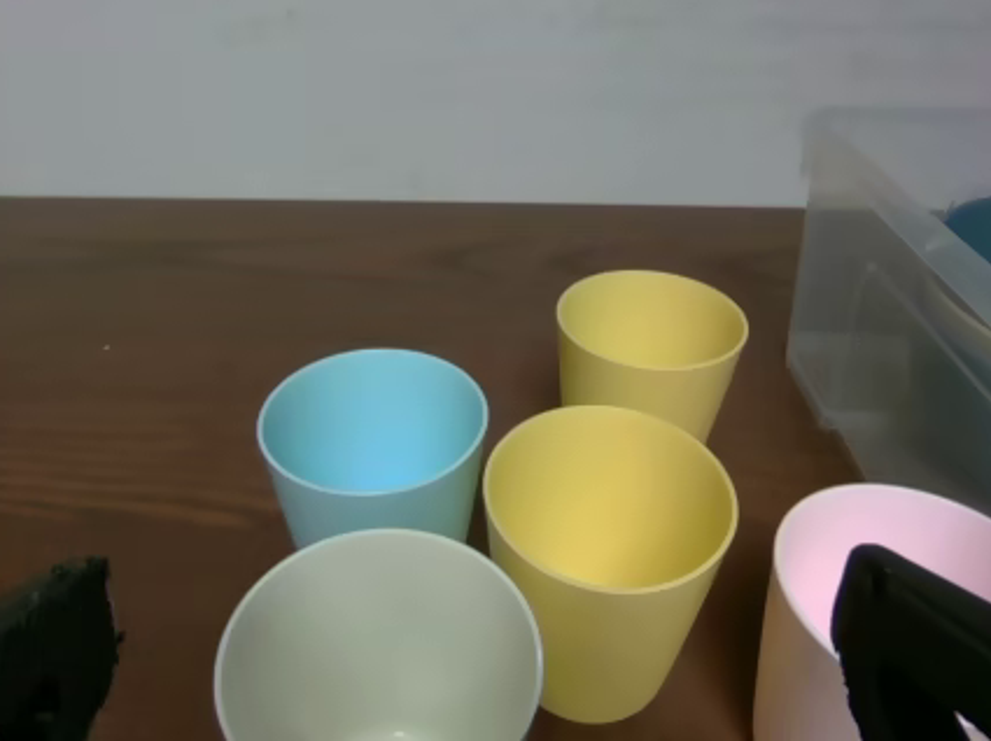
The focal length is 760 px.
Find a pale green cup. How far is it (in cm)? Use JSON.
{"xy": [381, 648], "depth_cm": 21.9}
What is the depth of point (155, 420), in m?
0.383
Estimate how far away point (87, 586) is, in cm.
8.9
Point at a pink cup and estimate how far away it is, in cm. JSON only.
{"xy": [973, 562], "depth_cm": 21.6}
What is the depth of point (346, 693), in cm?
22.1
